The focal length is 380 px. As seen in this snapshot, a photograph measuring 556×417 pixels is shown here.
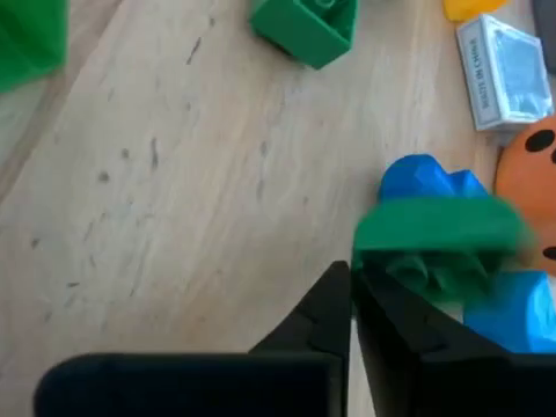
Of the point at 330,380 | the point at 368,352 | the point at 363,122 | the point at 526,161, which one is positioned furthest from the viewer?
the point at 526,161

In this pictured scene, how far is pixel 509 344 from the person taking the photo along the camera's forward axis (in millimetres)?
159

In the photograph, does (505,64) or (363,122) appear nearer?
(363,122)

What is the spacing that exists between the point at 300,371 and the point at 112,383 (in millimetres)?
18

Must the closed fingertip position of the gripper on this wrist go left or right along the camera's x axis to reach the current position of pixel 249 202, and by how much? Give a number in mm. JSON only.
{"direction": "left", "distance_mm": 30}

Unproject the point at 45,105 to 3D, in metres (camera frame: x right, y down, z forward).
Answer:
(-0.055, -0.024, 0.095)

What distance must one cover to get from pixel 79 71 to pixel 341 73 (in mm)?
99

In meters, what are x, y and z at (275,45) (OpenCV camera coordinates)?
(-0.001, -0.060, 0.139)

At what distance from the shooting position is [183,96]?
4.54 inches

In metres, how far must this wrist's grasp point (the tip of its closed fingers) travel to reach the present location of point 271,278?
0.029

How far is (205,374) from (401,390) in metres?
0.043

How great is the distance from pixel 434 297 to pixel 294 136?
73 mm

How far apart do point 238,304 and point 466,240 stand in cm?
7.1

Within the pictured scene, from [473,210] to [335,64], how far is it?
83mm

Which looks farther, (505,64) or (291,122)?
(505,64)

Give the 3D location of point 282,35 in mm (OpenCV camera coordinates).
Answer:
(2, -59, 128)

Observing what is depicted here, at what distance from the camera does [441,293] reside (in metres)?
0.113

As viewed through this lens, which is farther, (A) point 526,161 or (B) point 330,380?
(A) point 526,161

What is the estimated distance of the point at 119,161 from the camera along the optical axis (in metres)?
0.102

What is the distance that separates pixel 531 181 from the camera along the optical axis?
199 millimetres

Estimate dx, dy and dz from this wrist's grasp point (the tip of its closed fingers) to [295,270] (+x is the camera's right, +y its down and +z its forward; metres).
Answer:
(-0.015, 0.002, 0.023)

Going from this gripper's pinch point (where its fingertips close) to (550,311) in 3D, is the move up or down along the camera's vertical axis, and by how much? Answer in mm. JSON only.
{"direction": "down", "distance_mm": 30}

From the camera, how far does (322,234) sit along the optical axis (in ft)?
0.457

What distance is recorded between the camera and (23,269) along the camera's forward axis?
8.8 cm

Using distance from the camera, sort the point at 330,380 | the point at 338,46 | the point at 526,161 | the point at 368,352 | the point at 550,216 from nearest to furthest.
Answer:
the point at 330,380 < the point at 368,352 < the point at 338,46 < the point at 550,216 < the point at 526,161

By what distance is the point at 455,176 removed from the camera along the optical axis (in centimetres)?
15.5

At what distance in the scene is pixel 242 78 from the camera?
12.8cm
